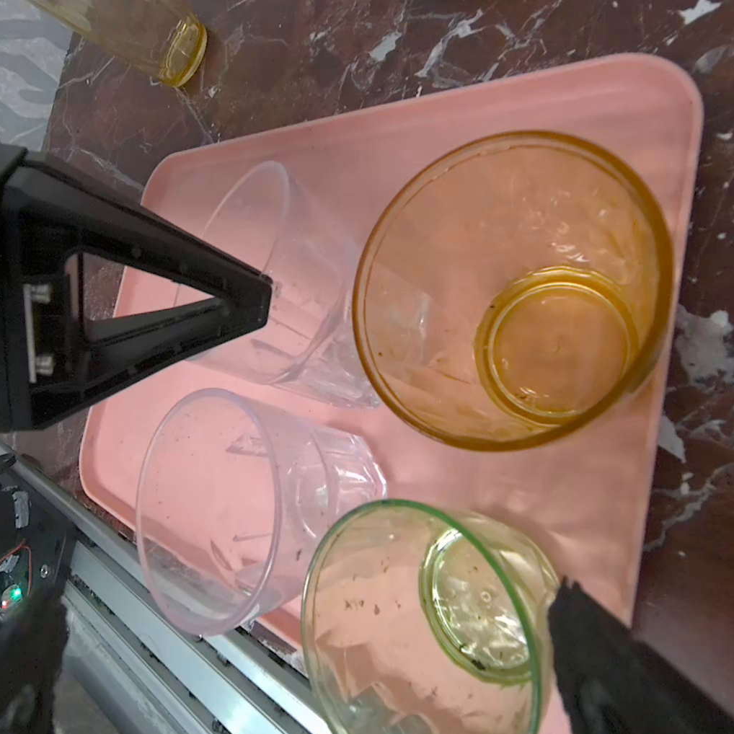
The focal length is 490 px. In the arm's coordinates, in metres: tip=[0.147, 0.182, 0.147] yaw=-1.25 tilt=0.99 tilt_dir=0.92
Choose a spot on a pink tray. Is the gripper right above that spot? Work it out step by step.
Pink tray: at (567, 492)
Where the gripper would land: (522, 546)
Error right in the picture ~ 0.020 m
Error up in the picture ~ 0.020 m
Picture right, in the arm's axes = (cos(yaw), sin(yaw)) = (cos(-1.25), sin(-1.25)) = (0.315, -0.949)
Picture up, in the arm's axes = (-sin(yaw), cos(yaw)) = (0.949, 0.315)
Move = error right * picture right + error up * picture up = 0.020 * (0.315, -0.949) + 0.020 * (0.949, 0.315) = (0.025, -0.013) m
Target = tip + move = (0.147, 0.182) + (0.025, -0.013) = (0.172, 0.169) m
Length of the move = sqrt(0.025**2 + (-0.013)**2) = 0.028 m
Lined up (within 0.02 m)? 0.028 >= 0.02, so no
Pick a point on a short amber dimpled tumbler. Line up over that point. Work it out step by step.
Short amber dimpled tumbler: at (519, 351)
Where the gripper would land: (522, 546)
Error right in the picture ~ 0.009 m
Error up in the picture ~ 0.074 m
Picture right, in the arm's axes = (cos(yaw), sin(yaw)) = (cos(-1.25), sin(-1.25)) = (0.315, -0.949)
Picture up, in the arm's axes = (-sin(yaw), cos(yaw)) = (0.949, 0.315)
Move = error right * picture right + error up * picture up = 0.009 * (0.315, -0.949) + 0.074 * (0.949, 0.315) = (0.073, 0.015) m
Target = tip + move = (0.147, 0.182) + (0.073, 0.015) = (0.220, 0.197) m
Length of the move = sqrt(0.073**2 + 0.015**2) = 0.075 m
Lined up already (within 0.02 m)? 0.075 >= 0.02, so no
